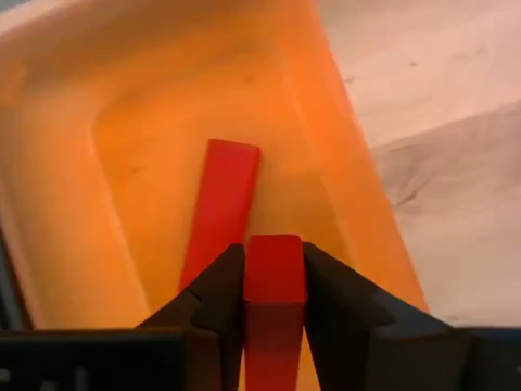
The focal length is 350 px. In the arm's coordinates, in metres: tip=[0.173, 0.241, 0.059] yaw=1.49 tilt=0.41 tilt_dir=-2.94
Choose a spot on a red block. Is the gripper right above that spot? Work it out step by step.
Red block: at (274, 270)
Where the gripper would land: (269, 260)
Error right in the image ≈ 0.002 m
Error up in the image ≈ 0.000 m
Image right, in the arm's axes = (cos(yaw), sin(yaw)) = (cos(1.49), sin(1.49)) = (0.081, 0.997)
Image up, in the arm's axes = (-sin(yaw), cos(yaw)) = (-0.997, 0.081)
Move = error right × image right + error up × image up = 0.002 × (0.081, 0.997) + 0.000 × (-0.997, 0.081) = (0.000, 0.002) m
Target = tip + move = (0.173, 0.241) + (0.000, 0.002) = (0.173, 0.243) m
Length of the move = √(0.000² + 0.002²) = 0.002 m
Lined up (within 0.02 m)? 0.002 < 0.02, so yes
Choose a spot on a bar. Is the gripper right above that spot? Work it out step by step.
Bar: at (221, 206)
Where the gripper would land: (269, 260)
Error right in the image ≈ -0.024 m
Error up in the image ≈ 0.018 m
Image right, in the arm's axes = (cos(yaw), sin(yaw)) = (cos(1.49), sin(1.49)) = (0.081, 0.997)
Image up, in the arm's axes = (-sin(yaw), cos(yaw)) = (-0.997, 0.081)
Move = error right × image right + error up × image up = -0.024 × (0.081, 0.997) + 0.018 × (-0.997, 0.081) = (-0.020, -0.022) m
Target = tip + move = (0.173, 0.241) + (-0.020, -0.022) = (0.153, 0.219) m
Length of the move = √((-0.020)² + (-0.022)²) = 0.030 m
Lined up (within 0.02 m)? 0.030 ≥ 0.02, so no
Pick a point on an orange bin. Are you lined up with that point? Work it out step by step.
Orange bin: at (49, 163)
Where the gripper would land: (269, 260)
Error right in the image ≈ -0.116 m
Error up in the image ≈ 0.041 m
Image right, in the arm's axes = (cos(yaw), sin(yaw)) = (cos(1.49), sin(1.49)) = (0.081, 0.997)
Image up, in the arm's axes = (-sin(yaw), cos(yaw)) = (-0.997, 0.081)
Move = error right × image right + error up × image up = -0.116 × (0.081, 0.997) + 0.041 × (-0.997, 0.081) = (-0.050, -0.112) m
Target = tip + move = (0.173, 0.241) + (-0.050, -0.112) = (0.123, 0.129) m
Length of the move = √((-0.050)² + (-0.112)²) = 0.123 m
Lined up (within 0.02 m)? 0.123 ≥ 0.02, so no
